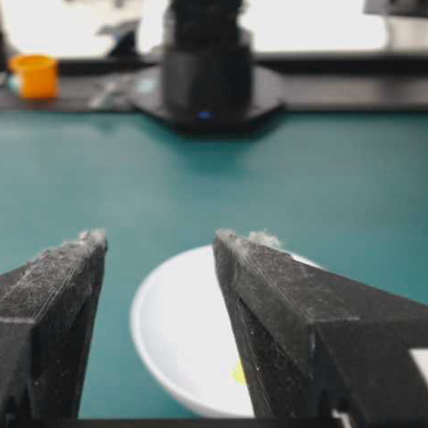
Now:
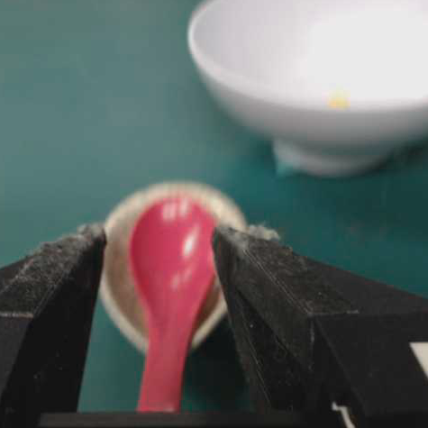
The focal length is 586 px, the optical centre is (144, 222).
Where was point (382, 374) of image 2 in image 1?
on the gripper
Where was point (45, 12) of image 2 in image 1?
[41, 177]
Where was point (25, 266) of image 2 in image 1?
on the gripper
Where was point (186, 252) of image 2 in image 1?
out of view
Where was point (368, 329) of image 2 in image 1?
on the gripper
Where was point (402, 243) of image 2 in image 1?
out of view
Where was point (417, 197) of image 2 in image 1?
out of view
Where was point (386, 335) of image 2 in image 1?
on the gripper
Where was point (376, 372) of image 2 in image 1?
on the gripper
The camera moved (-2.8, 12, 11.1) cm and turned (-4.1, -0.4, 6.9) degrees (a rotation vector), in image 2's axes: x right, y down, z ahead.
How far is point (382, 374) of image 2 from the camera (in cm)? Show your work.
Same point in image 1: it moves with the camera, so can't triangulate
Depth by eye ≈ 7.8 cm
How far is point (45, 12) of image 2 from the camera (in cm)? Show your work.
Same point in image 1: (41, 177)
Lens distortion: small
Corrected for the turn = (41, 177) rotated by (4.1, 0.4, -6.9) degrees = (37, 147)
Parallax in y = 147 - 12 = 135 px
Pixels from centre = 147 - 222 = -75 px
Depth = (focal length · move down - pixels from centre · move ahead) / parallax = (586 · 12 - (-75) · 11.1) / 135 = (7032 - (-832.5)) / 135 = 7864.5 / 135 = 58.3 cm
